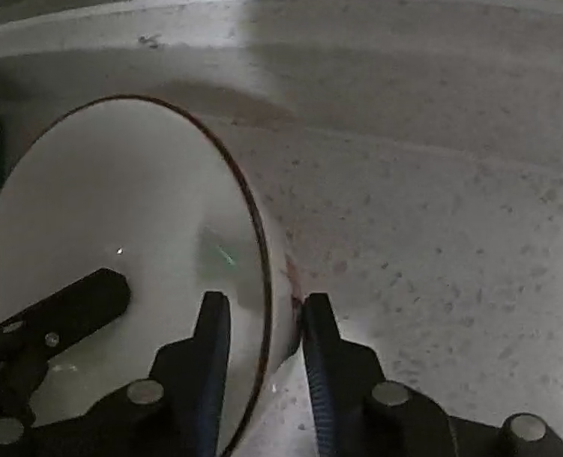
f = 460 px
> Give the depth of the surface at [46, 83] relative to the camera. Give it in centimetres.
20.6 cm
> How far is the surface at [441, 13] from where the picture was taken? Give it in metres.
0.095 m
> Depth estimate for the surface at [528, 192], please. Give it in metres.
0.129 m
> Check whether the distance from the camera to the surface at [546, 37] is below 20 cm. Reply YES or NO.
YES
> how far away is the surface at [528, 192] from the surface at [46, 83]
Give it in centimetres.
22.2 cm
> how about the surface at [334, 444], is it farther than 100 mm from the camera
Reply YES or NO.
NO
